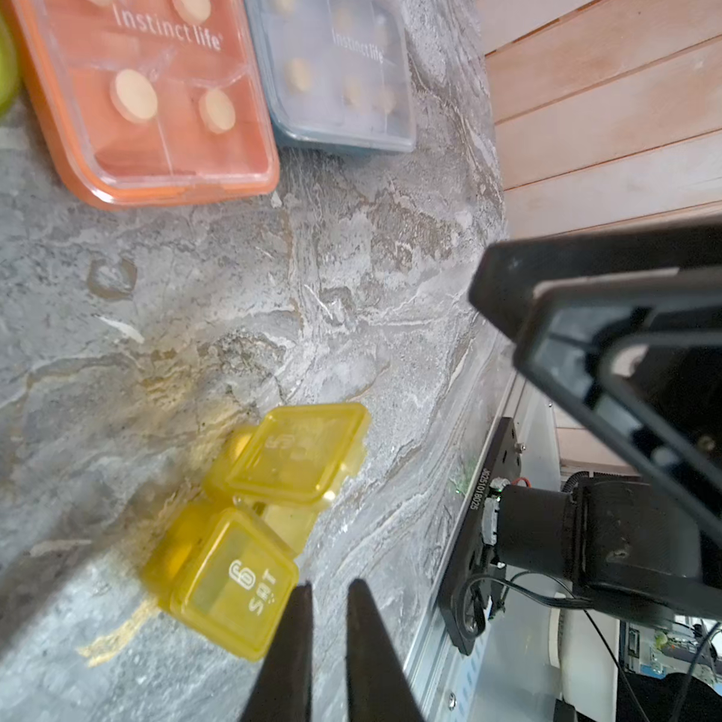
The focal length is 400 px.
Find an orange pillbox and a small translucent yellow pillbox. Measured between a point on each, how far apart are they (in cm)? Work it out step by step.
Orange pillbox: pixel (142, 81), depth ≈ 10.1 cm
Small translucent yellow pillbox: pixel (218, 570), depth ≈ 11.3 cm
Difference in the image plane ≈ 12.1 cm
Depth difference = 11.3 - 10.1 = 1.2 cm
Distance = sqrt(difference in the image plane^2 + depth difference^2) = sqrt(12.1^2 + 1.2^2) = 12.2 cm
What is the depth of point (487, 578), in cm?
31.1
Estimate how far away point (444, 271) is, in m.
0.295
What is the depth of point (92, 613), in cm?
10.7
